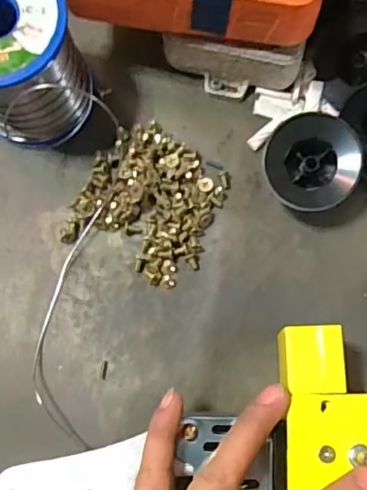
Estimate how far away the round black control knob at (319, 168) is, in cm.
27.6
